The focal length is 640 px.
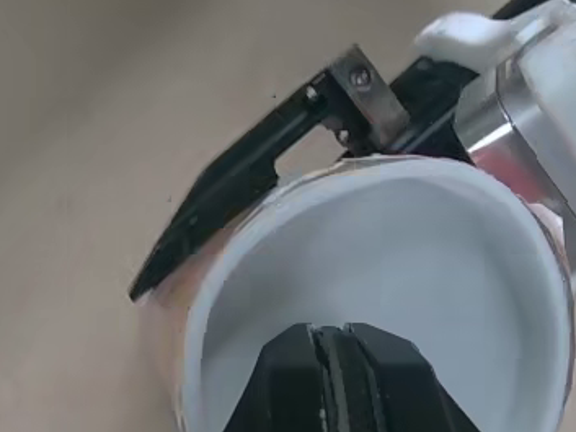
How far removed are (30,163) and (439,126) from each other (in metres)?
0.149

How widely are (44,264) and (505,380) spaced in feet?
0.560

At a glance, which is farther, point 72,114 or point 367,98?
point 72,114

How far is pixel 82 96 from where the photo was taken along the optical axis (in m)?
0.235

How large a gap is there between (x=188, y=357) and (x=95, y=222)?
0.156 meters

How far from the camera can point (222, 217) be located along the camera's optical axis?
156 mm

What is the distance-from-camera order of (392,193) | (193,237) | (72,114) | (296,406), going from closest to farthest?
(296,406)
(392,193)
(193,237)
(72,114)

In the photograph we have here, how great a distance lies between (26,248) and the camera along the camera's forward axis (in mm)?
227

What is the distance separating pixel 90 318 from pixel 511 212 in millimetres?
169

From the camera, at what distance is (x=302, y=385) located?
7.1 cm

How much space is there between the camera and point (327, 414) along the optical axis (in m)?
0.067

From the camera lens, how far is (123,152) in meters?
0.237

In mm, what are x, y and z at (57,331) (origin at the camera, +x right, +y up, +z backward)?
(-84, -42, -228)

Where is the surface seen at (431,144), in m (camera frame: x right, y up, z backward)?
(0.033, 0.016, -0.152)

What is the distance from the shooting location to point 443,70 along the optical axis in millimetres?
159

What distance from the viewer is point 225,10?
25.0 cm

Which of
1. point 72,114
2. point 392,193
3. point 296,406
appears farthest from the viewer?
point 72,114

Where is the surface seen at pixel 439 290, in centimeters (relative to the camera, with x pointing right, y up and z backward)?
(2.7, -1.4, -11.4)

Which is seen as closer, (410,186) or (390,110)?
(410,186)

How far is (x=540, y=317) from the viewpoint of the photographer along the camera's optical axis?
4.40 inches

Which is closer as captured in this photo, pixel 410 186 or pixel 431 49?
pixel 410 186

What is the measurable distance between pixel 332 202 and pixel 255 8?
171 millimetres

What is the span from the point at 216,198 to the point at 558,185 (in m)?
0.077
